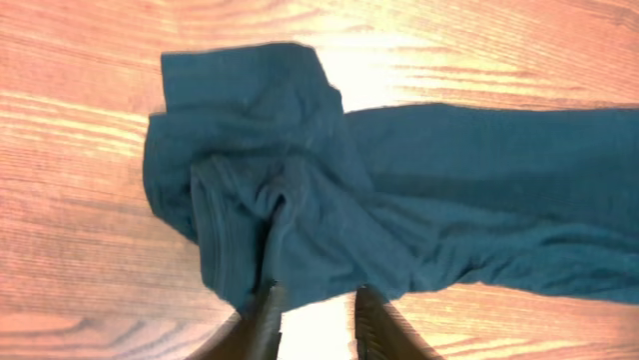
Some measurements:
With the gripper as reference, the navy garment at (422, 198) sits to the right.
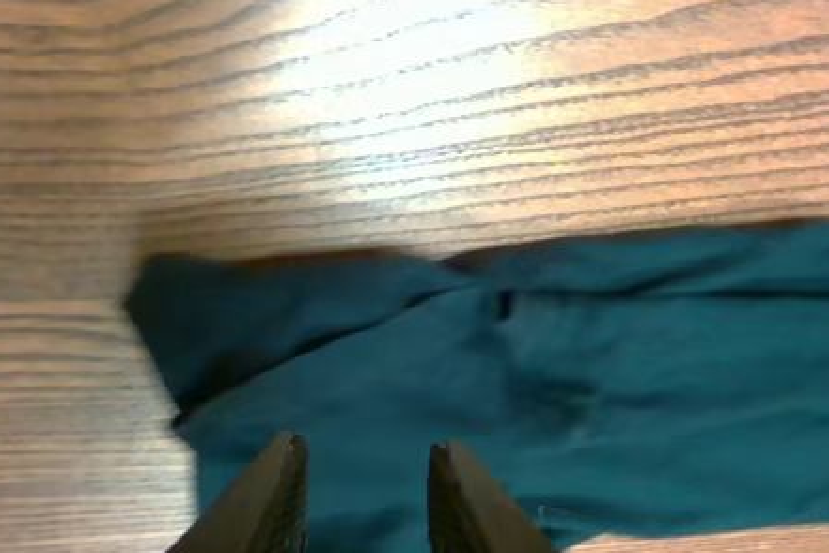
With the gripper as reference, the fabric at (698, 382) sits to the right.
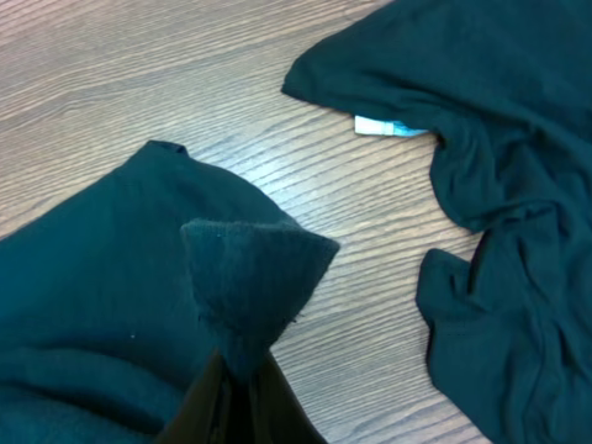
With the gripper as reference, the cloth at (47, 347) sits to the left.
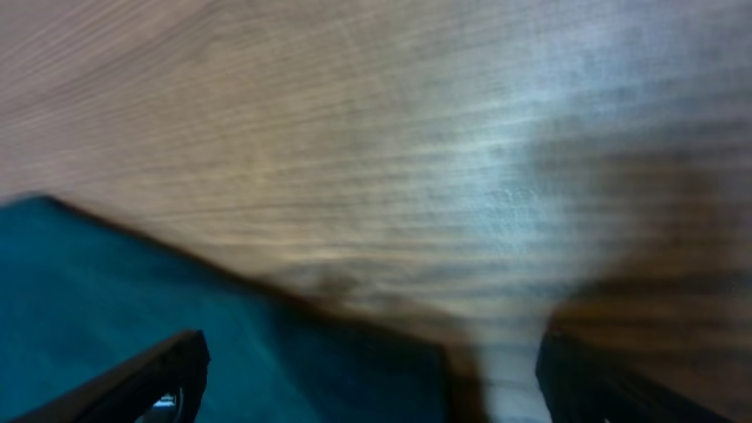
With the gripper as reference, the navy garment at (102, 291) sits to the left.
